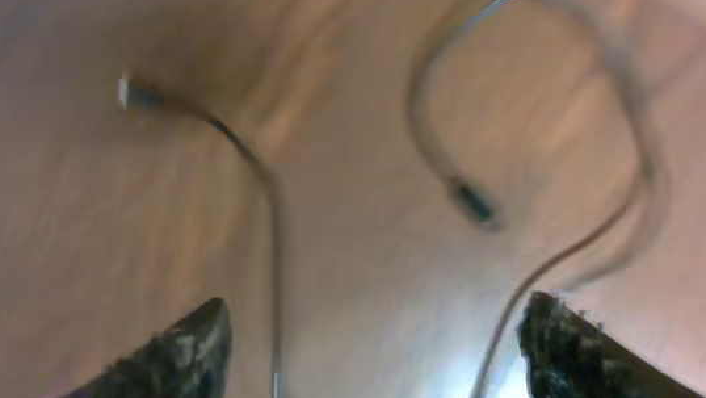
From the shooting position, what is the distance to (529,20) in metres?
0.315

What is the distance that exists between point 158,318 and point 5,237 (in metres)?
0.114

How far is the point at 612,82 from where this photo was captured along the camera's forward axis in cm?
31.2

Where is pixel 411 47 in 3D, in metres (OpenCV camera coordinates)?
(0.044, -0.112, 0.311)

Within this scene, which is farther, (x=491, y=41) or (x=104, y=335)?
(x=491, y=41)

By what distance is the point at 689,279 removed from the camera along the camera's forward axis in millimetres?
299

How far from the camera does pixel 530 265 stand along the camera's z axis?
0.297m

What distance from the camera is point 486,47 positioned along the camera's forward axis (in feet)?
1.024

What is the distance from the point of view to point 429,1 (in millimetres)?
314

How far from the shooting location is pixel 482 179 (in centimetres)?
30.2

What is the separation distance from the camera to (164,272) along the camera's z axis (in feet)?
0.952

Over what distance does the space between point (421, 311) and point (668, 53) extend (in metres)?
0.276

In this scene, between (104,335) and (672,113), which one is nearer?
(104,335)

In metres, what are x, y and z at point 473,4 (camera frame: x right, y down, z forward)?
(0.092, -0.148, 0.315)

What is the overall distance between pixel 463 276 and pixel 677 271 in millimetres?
159

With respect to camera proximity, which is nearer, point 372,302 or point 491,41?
point 372,302

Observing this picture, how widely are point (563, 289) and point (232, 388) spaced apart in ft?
0.772

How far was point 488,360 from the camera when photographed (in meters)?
0.290

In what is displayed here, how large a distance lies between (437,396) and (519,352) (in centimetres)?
6.3

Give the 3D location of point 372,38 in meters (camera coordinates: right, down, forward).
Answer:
(0.014, -0.118, 0.310)

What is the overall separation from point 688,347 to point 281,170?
315 mm
